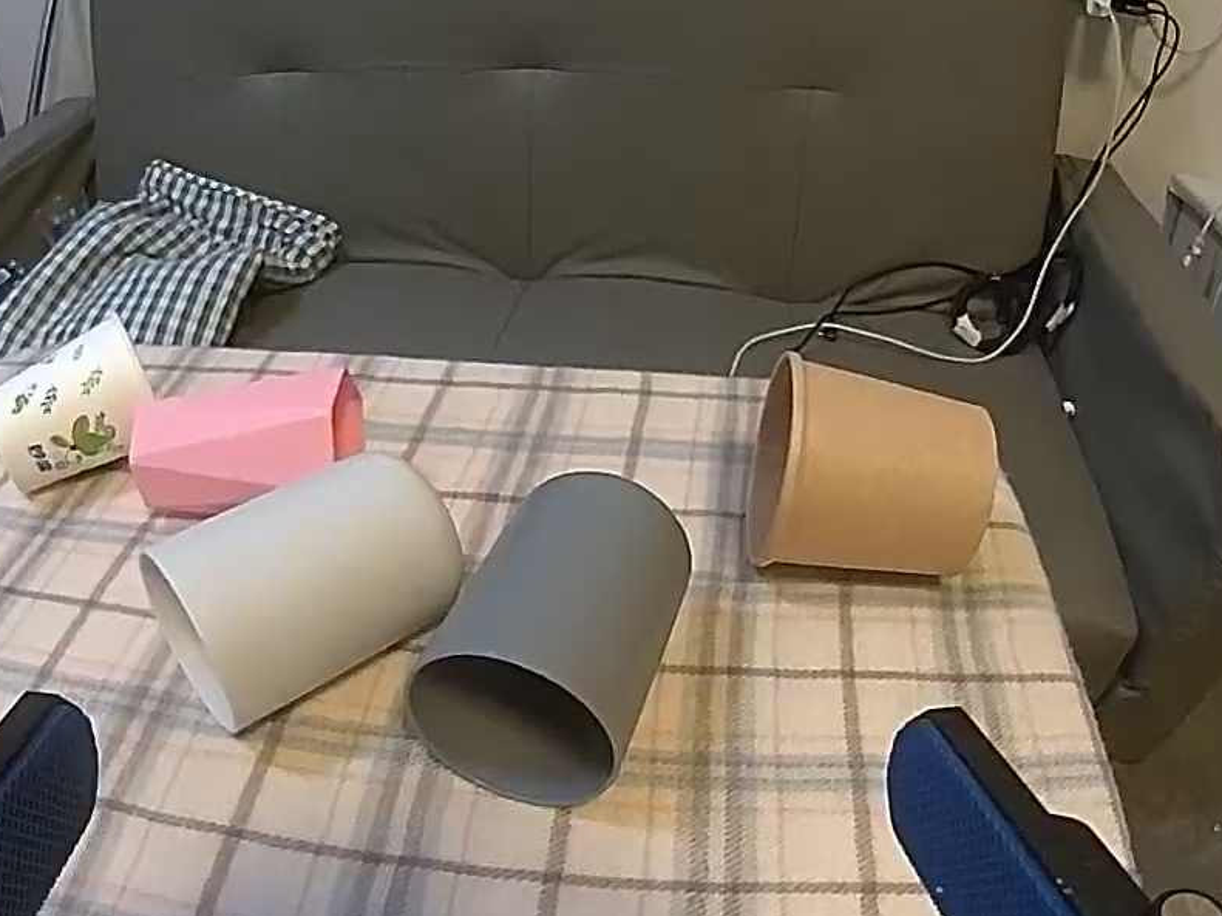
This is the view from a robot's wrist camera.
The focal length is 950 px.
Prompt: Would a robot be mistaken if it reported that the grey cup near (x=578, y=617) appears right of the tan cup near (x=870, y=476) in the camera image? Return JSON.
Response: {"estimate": "yes"}

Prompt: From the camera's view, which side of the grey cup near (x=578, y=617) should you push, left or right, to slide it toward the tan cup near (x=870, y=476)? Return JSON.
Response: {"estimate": "left"}

